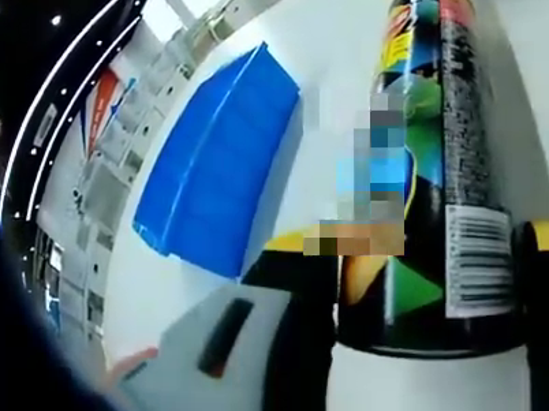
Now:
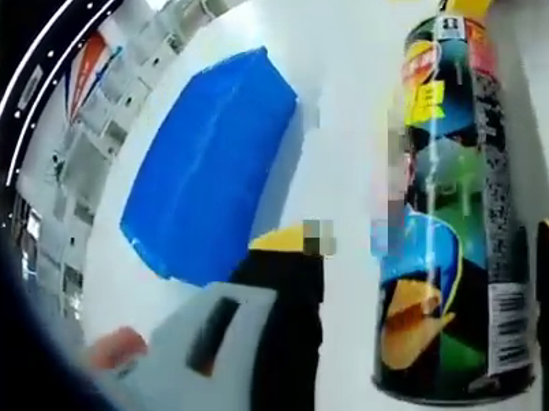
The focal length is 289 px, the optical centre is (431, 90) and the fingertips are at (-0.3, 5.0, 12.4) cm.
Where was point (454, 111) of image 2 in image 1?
[420, 52]
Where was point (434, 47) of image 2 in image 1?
[408, 8]
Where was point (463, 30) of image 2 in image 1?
out of view
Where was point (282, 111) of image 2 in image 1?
[284, 105]
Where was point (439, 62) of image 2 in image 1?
[411, 19]
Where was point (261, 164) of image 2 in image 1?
[264, 154]
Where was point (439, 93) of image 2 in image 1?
[407, 40]
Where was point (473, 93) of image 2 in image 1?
[440, 38]
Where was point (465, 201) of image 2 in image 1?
[426, 123]
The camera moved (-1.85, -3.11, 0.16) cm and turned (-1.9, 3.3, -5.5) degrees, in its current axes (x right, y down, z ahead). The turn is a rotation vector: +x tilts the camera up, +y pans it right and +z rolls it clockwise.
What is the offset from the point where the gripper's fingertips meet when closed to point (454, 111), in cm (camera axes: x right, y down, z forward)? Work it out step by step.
Same point in image 1: (420, 52)
Lens distortion: small
Without the rotation = (420, 52) rotated by (1.9, -3.3, 5.5) degrees = (407, 40)
Parallax in y = 40 - 111 = -71 px
Pixels from centre = 40 - 90 = -50 px
Depth = (focal length * move down - pixels from centre * move ahead) / parallax = (289 * (-3.11) - (-50) * 0.16) / (-71) = (-898.79 - (-8)) / (-71) = -890.79 / (-71) = 12.5 cm
Right of the camera = (x - centre x) * depth / focal length = (454 - 431) * 12.5 / 289 = 1.0 cm
Down from the camera = (y - centre y) * depth / focal length = (111 - 90) * 12.5 / 289 = 0.9 cm
Offset = (right, down, depth) - fingertips = (1.0, 0.9, 12.5) - (-0.3, 5.0, 12.4) = (1.3, -4.1, 0.1) cm
Between the fingers? no
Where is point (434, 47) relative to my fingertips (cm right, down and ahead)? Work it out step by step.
Same point in image 1: (408, 8)
Lens distortion: small
Without the rotation = (408, 8) rotated by (1.9, -3.3, 5.5) degrees = (399, -6)
Parallax in y = -6 - 47 = -53 px
Pixels from centre = -6 - 90 = -96 px
Depth = (focal length * move down - pixels from centre * move ahead) / parallax = (289 * (-3.11) - (-96) * 0.16) / (-53) = (-898.79 - (-15.36)) / (-53) = -883.43 / (-53) = 16.7 cm
Right of the camera = (x - centre x) * depth / focal length = (434 - 431) * 16.7 / 289 = 0.2 cm
Down from the camera = (y - centre y) * depth / focal length = (47 - 90) * 16.7 / 289 = -2.5 cm
Offset = (right, down, depth) - fingertips = (0.2, -2.5, 16.7) - (-0.3, 5.0, 12.4) = (0.5, -7.5, 4.3) cm
Between the fingers? no
